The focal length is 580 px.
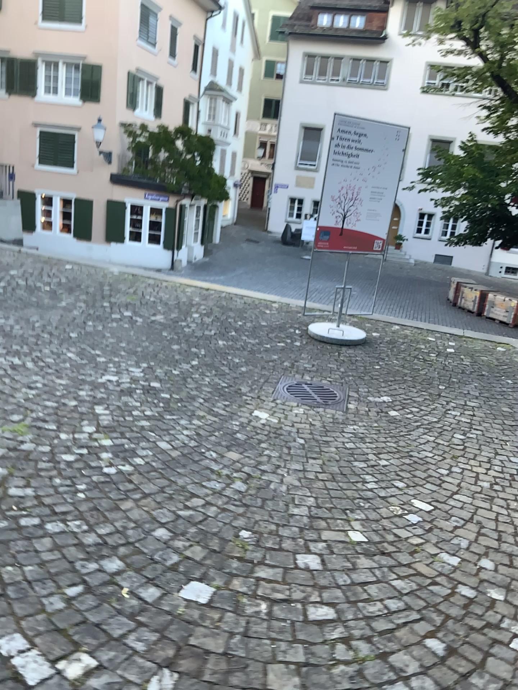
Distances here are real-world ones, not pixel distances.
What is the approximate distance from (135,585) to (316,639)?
62 centimetres

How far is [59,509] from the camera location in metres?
2.34

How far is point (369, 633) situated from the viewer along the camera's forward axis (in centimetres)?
188

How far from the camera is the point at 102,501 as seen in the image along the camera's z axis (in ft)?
8.06

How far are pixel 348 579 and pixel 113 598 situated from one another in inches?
33.5

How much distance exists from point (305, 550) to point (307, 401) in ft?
6.60

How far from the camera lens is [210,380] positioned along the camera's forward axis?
4.45m

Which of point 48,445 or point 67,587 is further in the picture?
point 48,445

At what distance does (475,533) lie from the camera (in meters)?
2.63

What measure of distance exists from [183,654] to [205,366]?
10.3ft

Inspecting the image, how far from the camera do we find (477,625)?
1.99 metres

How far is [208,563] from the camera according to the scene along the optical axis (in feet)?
7.05

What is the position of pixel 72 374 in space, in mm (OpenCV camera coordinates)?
(-1301, 262, 4078)

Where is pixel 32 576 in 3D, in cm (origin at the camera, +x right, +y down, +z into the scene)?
(-74, 79, 191)

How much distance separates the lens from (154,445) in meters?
3.12

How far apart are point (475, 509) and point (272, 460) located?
105cm

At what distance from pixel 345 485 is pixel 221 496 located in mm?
691

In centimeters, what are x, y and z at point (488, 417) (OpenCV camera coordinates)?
(172, 60, 435)

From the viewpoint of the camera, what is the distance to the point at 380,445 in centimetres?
363
